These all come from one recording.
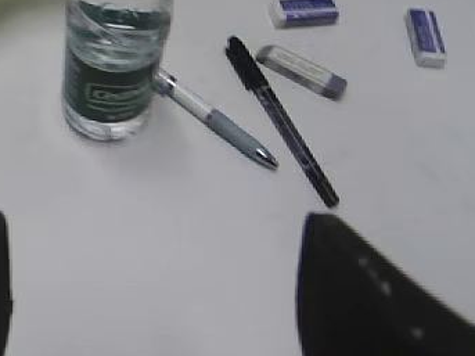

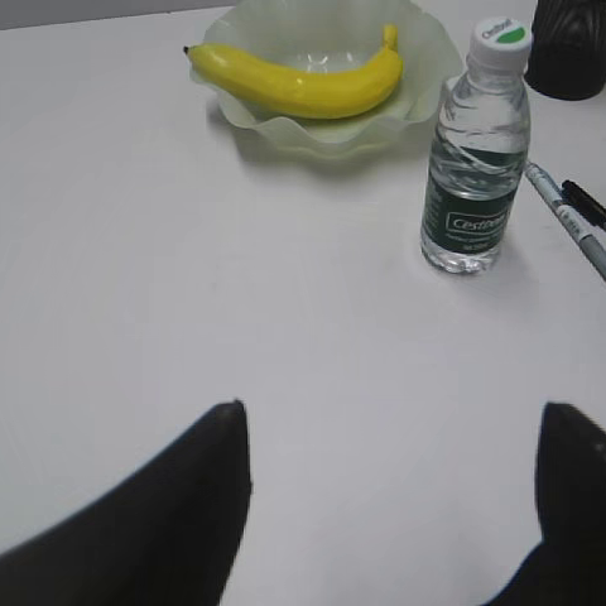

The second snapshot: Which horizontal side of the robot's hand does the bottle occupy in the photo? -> right
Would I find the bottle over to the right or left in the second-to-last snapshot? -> left
